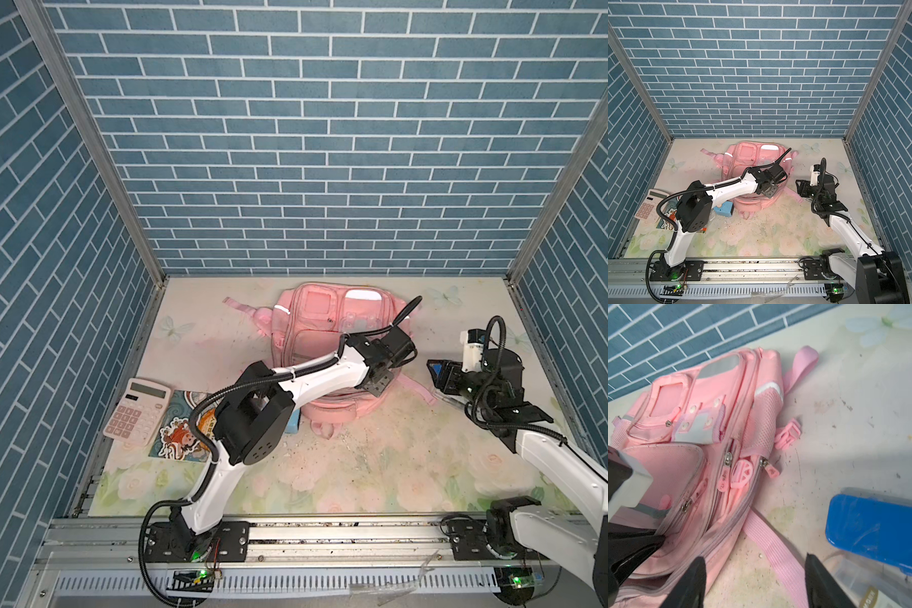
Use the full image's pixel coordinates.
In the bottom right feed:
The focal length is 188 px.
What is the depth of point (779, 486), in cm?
25.2
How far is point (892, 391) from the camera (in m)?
0.241
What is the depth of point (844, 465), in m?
0.228
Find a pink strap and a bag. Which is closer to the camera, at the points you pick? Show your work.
Pink strap: pixel (775, 551), depth: about 21.8 cm
Bag: pixel (711, 412), depth: about 29.9 cm
Depths: 21.8 < 29.9
Answer: pink strap
